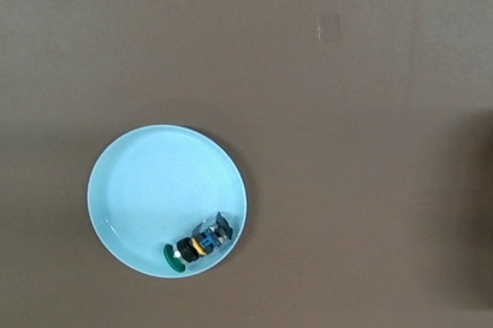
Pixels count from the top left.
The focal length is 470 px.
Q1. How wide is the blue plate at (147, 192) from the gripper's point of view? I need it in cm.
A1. 18.6

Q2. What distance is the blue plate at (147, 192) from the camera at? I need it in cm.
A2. 55.4

